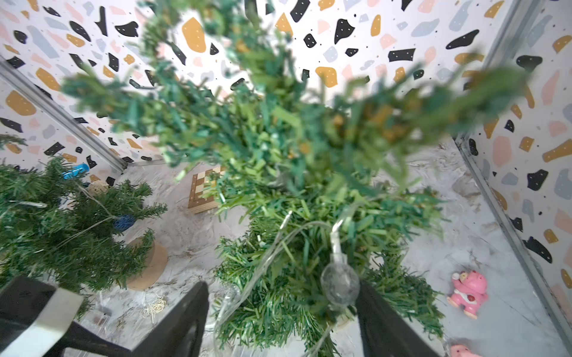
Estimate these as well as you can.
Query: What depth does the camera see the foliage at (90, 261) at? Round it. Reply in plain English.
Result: The foliage at (90, 261) sits about 35 centimetres away.
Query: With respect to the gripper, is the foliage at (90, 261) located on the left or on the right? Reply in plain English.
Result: Going by the photo, left.
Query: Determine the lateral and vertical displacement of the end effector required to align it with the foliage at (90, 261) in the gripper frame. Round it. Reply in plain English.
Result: It's 33 centimetres to the left and 19 centimetres down.
